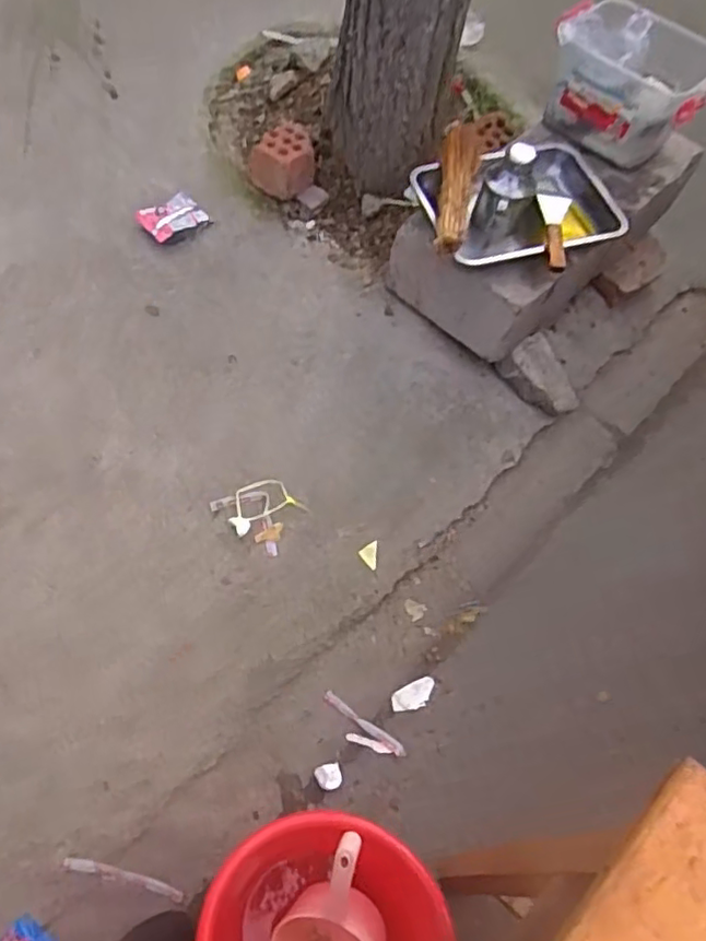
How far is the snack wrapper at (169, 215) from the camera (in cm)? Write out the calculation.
Edges: (143, 231), (200, 206)
Actual size across the view ≈ 12.8 cm
Apparent size = √((200 - 143)² + (231 - 206)²) = 62 px
Focal length ≈ 650 px
Depth = focal length · actual size / apparent size = 650 · 12.8 / 62 = 134.2 cm
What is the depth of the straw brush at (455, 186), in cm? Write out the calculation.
Edges: (462, 122), (453, 251)
Actual size across the view ≈ 23.4 cm
Apparent size = √((462 - 453)² + (251 - 122)²) = 129 px
Depth = focal length · actual size / apparent size = 650 · 23.4 / 129 = 117.9 cm
